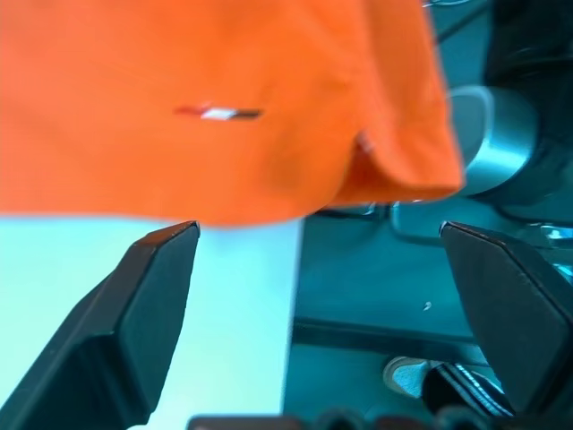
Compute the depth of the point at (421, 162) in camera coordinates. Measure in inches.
6.1in
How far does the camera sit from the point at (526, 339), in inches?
2.7in
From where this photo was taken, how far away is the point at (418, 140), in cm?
15.6cm
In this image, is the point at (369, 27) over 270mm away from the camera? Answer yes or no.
No
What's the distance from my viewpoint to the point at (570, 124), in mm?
255mm
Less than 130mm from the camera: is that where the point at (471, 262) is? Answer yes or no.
Yes
